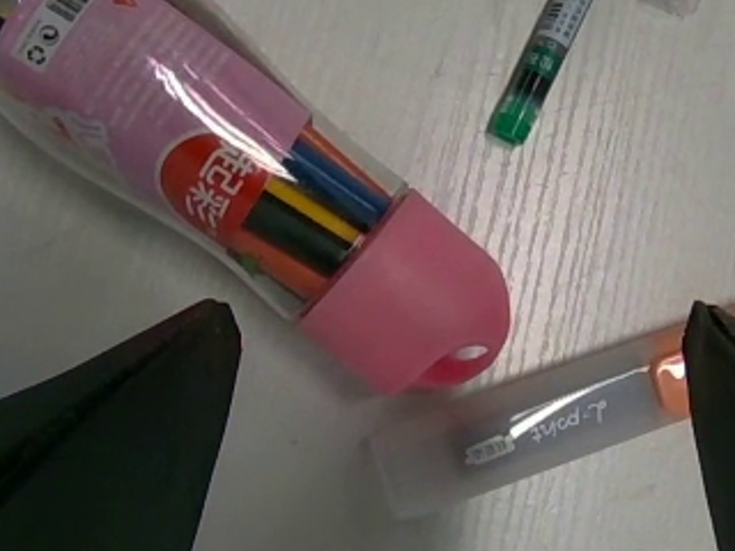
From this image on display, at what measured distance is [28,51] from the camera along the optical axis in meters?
0.187

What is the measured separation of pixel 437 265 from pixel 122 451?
0.098 metres

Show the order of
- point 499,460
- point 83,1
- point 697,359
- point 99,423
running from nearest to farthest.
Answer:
point 99,423 → point 697,359 → point 83,1 → point 499,460

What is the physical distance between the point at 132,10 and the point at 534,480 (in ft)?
0.492

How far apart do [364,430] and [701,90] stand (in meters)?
0.132

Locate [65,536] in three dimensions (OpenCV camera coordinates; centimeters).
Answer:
(-3.1, 2.7, 10.0)

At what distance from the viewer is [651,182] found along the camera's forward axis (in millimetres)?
241

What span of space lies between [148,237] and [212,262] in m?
0.017

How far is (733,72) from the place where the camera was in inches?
9.58

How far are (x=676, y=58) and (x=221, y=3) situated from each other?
0.124 m

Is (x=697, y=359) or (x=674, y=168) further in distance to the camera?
(x=674, y=168)

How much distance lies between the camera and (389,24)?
0.237 m

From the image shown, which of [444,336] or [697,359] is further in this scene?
[444,336]

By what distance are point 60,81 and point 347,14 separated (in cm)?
7.9

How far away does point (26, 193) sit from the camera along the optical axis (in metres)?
0.229

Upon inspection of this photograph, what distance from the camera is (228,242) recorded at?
0.200 m

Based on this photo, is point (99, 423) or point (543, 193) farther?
point (543, 193)

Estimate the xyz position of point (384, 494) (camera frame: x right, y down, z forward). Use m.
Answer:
(0.005, 0.055, 0.233)

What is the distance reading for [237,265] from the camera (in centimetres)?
20.5

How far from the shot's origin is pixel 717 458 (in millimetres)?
126

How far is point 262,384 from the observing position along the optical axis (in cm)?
23.2

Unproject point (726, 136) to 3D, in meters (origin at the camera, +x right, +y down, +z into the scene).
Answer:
(0.102, -0.039, 0.243)

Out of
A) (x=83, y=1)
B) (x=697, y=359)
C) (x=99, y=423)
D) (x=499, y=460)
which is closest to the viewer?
(x=99, y=423)
